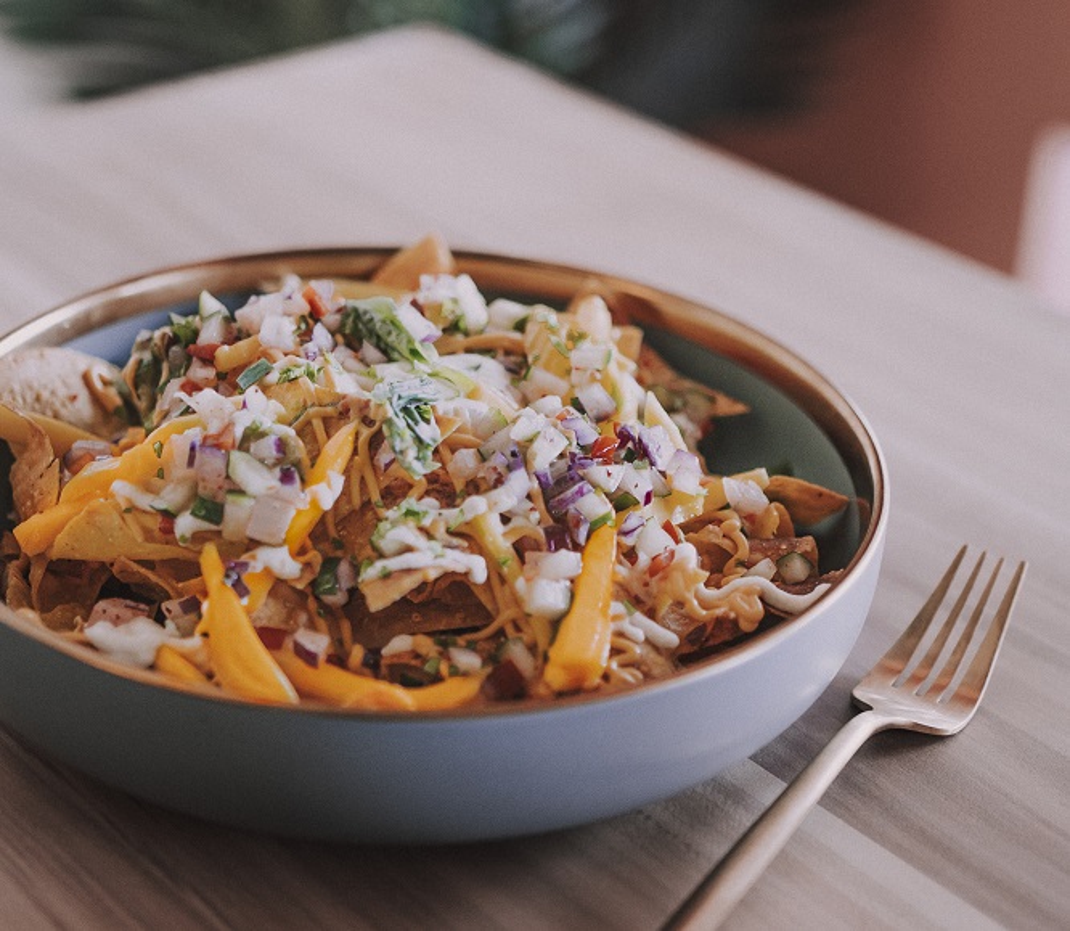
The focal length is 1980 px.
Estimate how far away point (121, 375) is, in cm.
53.6
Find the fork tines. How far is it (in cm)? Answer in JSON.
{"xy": [955, 637], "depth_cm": 50.7}
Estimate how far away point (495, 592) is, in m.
0.449
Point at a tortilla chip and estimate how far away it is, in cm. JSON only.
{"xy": [114, 536], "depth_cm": 45.4}
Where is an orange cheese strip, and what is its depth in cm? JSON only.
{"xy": [585, 619], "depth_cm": 43.2}
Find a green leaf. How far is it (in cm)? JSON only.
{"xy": [410, 422], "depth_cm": 46.0}
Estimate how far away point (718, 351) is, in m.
0.553
